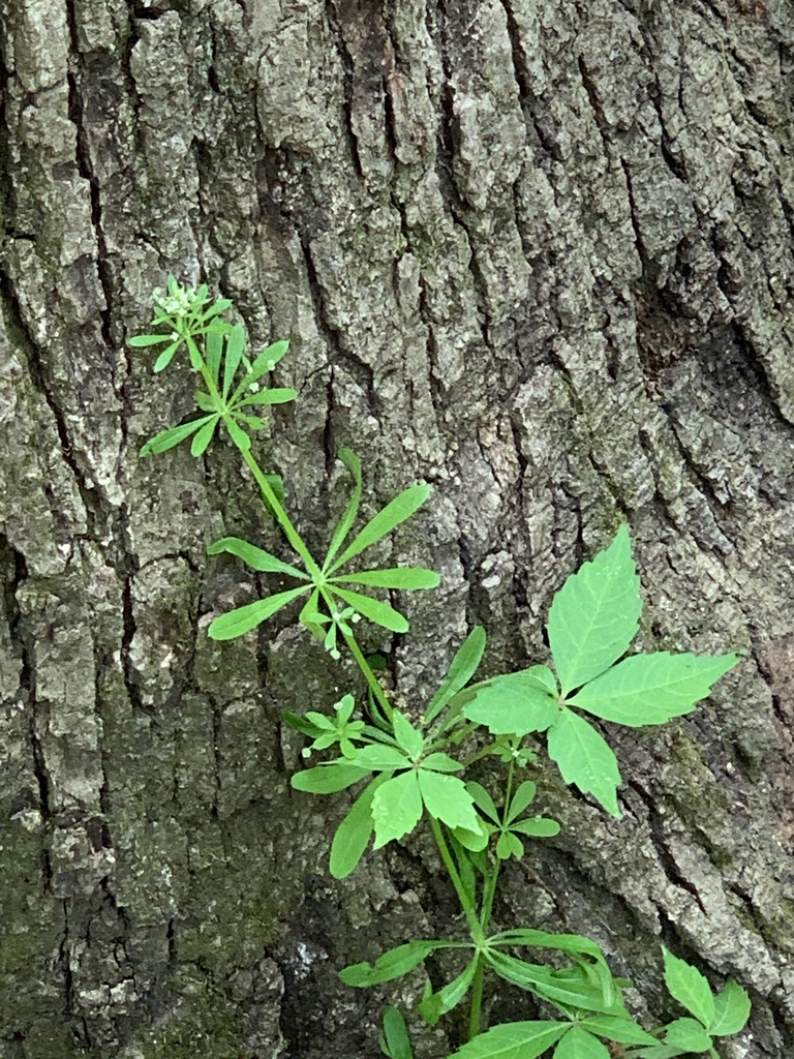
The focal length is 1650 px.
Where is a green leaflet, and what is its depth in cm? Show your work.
Position in the image: (652, 688)
Edge pixels: (572, 704), (735, 664)
Apparent size = sqrt((735 - 572)^2 + (704 - 664)^2) = 168 px
Real size ≈ 4.6 cm
Distance from the camera = focal length * real size / apparent size = 1650 * 4.6 / 168 = 45.2 cm
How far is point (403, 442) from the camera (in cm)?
49.2
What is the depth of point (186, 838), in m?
0.508
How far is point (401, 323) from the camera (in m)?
0.483
